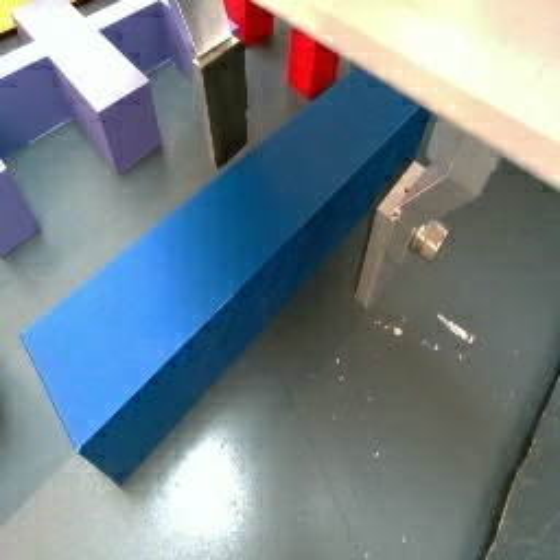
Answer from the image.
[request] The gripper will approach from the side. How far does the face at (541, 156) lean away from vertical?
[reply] 1 degree
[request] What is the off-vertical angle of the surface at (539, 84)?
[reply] 34 degrees
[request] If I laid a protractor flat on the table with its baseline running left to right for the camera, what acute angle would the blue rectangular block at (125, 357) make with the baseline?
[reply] 45 degrees
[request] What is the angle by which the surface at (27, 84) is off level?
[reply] 86 degrees
